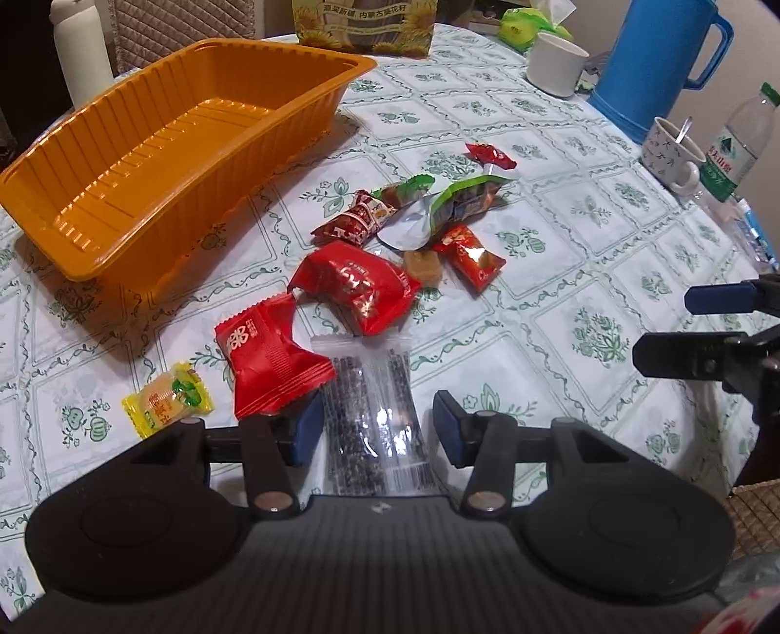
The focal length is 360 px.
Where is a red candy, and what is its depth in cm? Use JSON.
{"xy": [361, 280], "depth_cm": 17.0}
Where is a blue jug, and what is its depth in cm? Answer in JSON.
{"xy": [627, 87], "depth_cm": 36.0}
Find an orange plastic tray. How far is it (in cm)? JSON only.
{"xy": [134, 179], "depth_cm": 23.8}
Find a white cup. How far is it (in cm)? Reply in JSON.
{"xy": [556, 62], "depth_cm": 37.6}
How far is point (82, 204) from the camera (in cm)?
21.9
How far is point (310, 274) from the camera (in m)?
0.18
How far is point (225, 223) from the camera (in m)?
0.22
